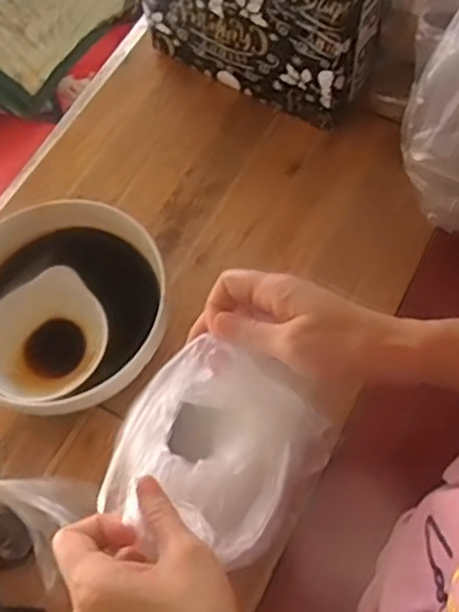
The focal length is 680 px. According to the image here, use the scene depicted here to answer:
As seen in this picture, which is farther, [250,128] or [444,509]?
[250,128]

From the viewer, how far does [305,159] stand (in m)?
0.696

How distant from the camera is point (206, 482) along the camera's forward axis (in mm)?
457

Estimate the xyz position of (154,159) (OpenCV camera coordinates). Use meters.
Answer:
(-0.079, -0.155, 0.712)

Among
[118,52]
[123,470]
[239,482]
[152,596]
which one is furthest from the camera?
[118,52]

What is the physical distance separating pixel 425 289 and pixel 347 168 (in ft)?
0.479

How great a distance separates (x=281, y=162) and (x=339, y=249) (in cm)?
11.0

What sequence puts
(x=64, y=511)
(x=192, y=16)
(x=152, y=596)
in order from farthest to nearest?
(x=192, y=16), (x=64, y=511), (x=152, y=596)

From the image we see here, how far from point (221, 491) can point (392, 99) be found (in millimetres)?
453

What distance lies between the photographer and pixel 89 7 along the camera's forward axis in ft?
4.097

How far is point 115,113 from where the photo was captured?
2.384 ft

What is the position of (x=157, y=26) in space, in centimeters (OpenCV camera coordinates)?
(-7.8, -30.3, 71.9)

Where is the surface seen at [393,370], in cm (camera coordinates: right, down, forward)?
(9.7, 3.7, 40.4)

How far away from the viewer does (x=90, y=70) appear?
1.392 metres

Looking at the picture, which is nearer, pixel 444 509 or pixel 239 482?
pixel 444 509

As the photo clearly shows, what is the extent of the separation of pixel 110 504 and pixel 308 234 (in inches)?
14.36

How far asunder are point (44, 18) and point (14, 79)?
12.4cm

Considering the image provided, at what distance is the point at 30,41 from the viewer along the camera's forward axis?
1186 millimetres

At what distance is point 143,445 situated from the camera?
419 mm

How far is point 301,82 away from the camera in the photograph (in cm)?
65.7

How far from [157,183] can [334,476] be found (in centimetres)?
33.7

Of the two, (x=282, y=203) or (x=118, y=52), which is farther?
(x=118, y=52)

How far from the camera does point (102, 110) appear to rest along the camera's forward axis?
2.380 ft
